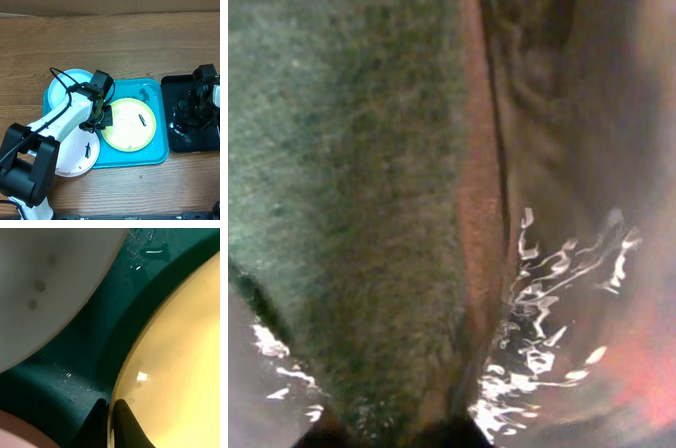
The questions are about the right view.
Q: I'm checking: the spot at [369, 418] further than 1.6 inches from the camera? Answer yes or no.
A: yes
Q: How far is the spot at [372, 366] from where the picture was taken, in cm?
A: Approximately 7.6 centimetres.
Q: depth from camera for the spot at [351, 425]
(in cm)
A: Estimated at 6.0 centimetres.
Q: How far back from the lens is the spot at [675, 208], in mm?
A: Its depth is about 81 millimetres.
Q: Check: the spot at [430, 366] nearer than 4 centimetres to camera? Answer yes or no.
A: no
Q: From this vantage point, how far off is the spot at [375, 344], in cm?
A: The spot at [375, 344] sits about 7.6 centimetres away.
